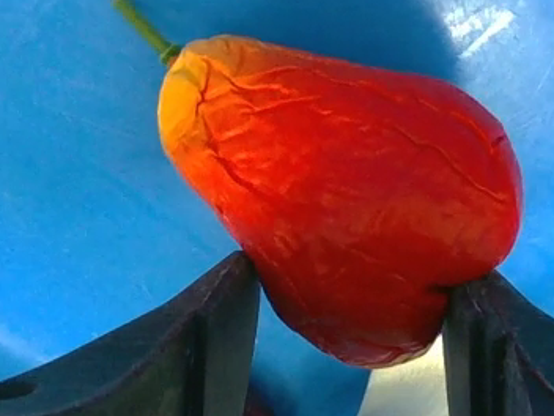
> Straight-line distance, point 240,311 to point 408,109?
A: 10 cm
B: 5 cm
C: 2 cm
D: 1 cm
B
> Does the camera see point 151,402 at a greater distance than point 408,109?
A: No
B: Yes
A
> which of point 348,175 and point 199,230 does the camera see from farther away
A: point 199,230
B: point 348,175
A
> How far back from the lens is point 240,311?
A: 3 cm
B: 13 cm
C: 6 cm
B
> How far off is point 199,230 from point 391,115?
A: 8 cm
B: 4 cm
A
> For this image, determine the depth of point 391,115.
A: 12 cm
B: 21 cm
A
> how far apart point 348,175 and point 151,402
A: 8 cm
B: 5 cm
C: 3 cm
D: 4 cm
B
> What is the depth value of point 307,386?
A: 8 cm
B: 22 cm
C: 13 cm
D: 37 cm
B
